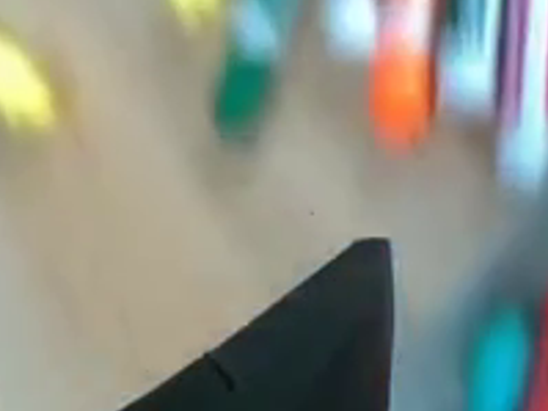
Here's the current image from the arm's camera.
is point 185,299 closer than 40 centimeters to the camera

yes

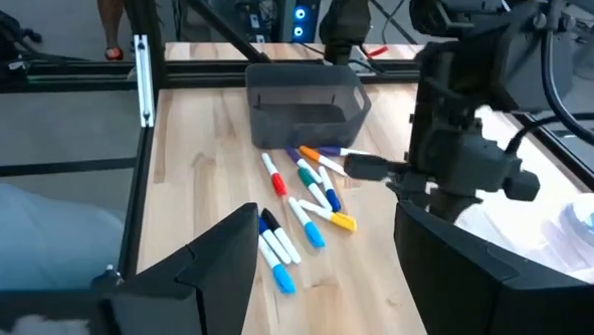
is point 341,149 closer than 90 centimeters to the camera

yes

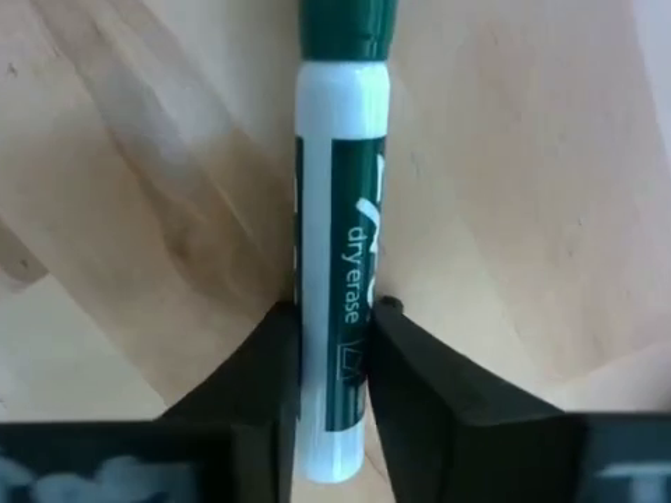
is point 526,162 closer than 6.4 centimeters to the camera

no

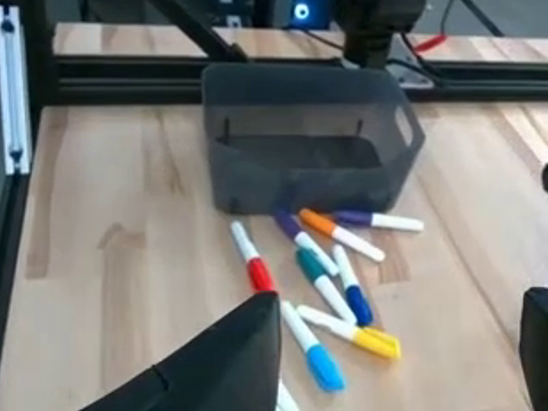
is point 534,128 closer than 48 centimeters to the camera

no

